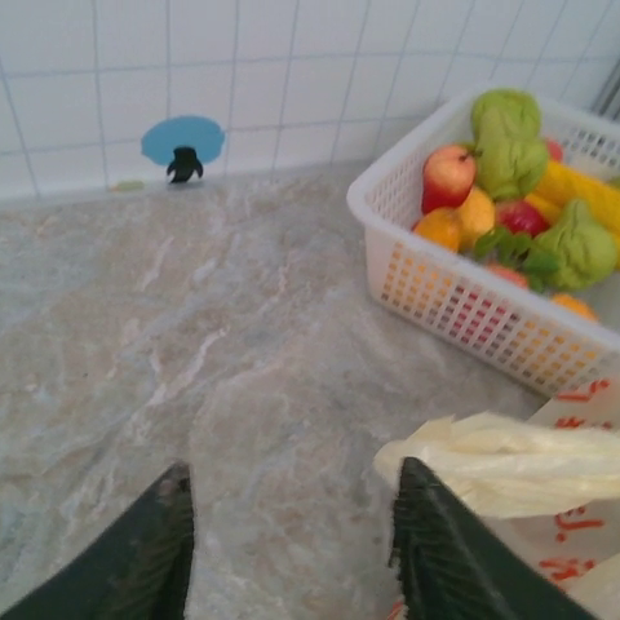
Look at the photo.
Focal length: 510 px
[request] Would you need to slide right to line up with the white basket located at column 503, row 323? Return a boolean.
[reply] True
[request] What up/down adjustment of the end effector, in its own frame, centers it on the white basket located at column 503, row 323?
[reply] Down by 9.9 cm
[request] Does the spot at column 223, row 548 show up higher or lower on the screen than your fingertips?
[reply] Lower
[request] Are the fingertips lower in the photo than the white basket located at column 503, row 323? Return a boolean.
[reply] True
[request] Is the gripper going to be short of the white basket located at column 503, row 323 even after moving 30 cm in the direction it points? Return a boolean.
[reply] False
